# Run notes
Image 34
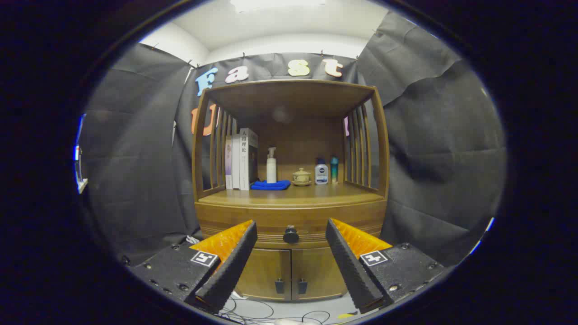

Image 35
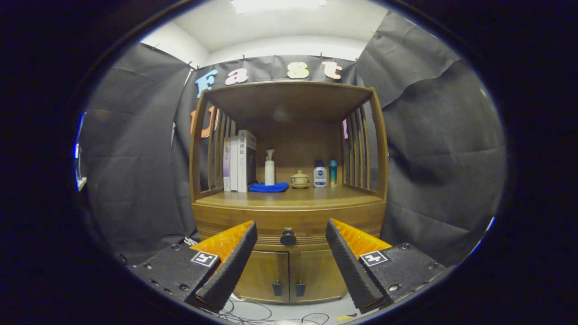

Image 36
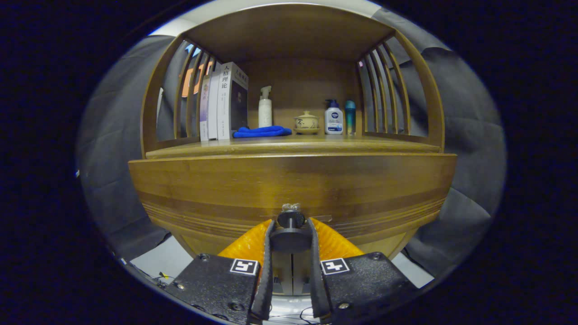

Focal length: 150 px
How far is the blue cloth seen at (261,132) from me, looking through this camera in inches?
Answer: 14.2 in
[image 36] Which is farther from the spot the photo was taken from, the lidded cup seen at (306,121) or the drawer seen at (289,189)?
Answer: the lidded cup
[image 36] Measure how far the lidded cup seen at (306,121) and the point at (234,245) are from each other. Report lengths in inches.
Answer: 15.9 in
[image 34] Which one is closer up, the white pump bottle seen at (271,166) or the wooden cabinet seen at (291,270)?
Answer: the wooden cabinet
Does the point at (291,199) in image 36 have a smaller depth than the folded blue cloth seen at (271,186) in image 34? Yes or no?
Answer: yes
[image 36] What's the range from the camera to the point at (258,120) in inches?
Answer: 19.0 in
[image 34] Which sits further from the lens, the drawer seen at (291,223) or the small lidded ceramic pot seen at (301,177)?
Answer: the small lidded ceramic pot
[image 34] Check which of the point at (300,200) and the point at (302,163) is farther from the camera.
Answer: the point at (302,163)
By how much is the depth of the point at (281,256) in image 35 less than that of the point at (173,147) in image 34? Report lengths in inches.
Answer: 23.1 in
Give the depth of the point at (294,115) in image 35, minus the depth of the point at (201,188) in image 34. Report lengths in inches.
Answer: 10.7 in
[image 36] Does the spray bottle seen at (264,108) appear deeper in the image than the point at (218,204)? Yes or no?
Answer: yes
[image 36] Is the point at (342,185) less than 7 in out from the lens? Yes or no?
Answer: yes
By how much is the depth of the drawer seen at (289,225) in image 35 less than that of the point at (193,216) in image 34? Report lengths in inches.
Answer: 23.9 in
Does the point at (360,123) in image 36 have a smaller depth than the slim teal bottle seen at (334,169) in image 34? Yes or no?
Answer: yes
